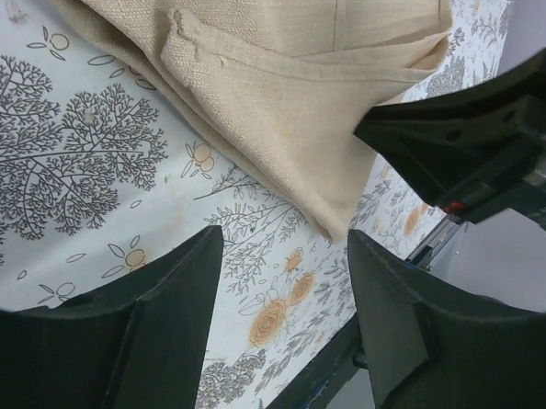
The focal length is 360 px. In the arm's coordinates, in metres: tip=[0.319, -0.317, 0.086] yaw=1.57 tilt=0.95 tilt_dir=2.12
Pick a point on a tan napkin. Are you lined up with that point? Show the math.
Tan napkin: pixel (272, 59)
Spot straight below the gripper: (190, 191)
Offset right in the image: about 0.040 m
Offset up in the image: about 0.063 m
Image right, in the arm's axes = (cos(yaw), sin(yaw)) = (cos(1.57), sin(1.57)) = (0.001, 1.000)
Image up, in the arm's axes = (-sin(yaw), cos(yaw)) = (-1.000, 0.001)
Move = offset right * image right + offset up * image up = 0.040 * (0.001, 1.000) + 0.063 * (-1.000, 0.001) = (-0.063, 0.040) m
New position = tip + move = (0.319, -0.317) + (-0.063, 0.040) = (0.256, -0.277) m
Length of the move = sqrt((-0.063)^2 + 0.040^2) = 0.075 m
Lined up (within 0.02 m)? 0.075 >= 0.02, so no
